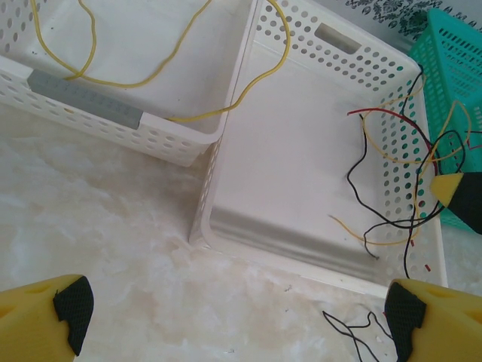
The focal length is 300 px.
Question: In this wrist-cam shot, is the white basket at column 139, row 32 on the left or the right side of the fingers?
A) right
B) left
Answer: B

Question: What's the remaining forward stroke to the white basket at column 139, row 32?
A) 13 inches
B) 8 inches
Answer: A

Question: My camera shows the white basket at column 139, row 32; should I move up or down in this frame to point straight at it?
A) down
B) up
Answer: B

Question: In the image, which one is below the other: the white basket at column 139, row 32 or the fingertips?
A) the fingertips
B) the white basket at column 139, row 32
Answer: A

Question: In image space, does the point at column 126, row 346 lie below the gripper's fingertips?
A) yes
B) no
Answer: A

